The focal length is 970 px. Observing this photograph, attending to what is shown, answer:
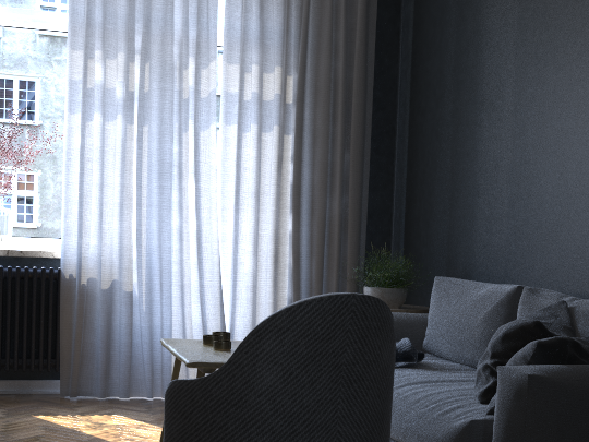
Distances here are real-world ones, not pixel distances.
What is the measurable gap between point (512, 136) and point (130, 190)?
85.8 inches

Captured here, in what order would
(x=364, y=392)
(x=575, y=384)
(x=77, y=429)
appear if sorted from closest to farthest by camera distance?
(x=364, y=392) → (x=575, y=384) → (x=77, y=429)

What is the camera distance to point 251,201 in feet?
19.0

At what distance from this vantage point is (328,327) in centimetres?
228

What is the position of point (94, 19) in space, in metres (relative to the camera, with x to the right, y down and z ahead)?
(-1.13, -1.13, 5.55)

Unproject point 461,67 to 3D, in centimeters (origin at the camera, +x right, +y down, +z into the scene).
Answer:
(91, -83, 533)

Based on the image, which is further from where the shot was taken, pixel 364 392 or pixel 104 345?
pixel 104 345

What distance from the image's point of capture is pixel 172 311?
5.63m

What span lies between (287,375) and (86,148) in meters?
3.52

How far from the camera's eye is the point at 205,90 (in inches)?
224

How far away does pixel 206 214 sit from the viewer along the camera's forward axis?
5.66 meters

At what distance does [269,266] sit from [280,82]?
3.63ft

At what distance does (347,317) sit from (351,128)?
374 cm

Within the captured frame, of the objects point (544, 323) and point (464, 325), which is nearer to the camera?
point (544, 323)

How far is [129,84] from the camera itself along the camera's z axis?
5.58m

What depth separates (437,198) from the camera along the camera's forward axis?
555cm

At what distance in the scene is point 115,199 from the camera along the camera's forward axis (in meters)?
5.60

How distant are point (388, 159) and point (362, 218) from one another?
1.57 ft

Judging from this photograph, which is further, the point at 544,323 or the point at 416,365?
the point at 416,365

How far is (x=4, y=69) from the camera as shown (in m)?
5.83

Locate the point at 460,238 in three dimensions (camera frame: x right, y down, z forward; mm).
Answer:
(898, 95, 5220)

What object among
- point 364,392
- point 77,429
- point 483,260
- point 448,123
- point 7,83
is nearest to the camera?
point 364,392

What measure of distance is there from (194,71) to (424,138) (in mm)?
1410
